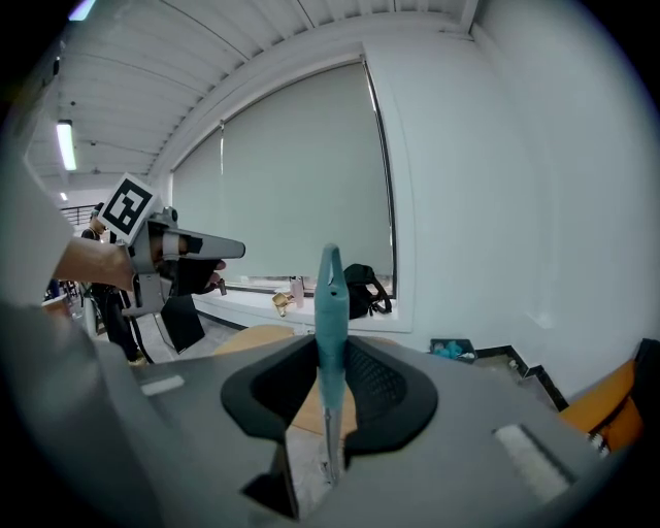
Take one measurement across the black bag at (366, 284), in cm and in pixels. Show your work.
Physical size: about 35.8 cm
Opposite edges: (364, 265), (371, 315)
Apparent size = sqrt((371 - 364)^2 + (315 - 265)^2) = 50 px
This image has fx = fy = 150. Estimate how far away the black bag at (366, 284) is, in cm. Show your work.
Depth = focal length * physical size / apparent size = 150 * 35.8 / 50 = 107.4 cm
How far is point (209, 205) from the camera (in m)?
1.598
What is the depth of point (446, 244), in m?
0.758
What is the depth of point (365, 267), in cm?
105.4
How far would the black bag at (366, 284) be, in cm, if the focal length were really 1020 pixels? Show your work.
Depth = focal length * physical size / apparent size = 1020 * 35.8 / 50 = 730.3 cm
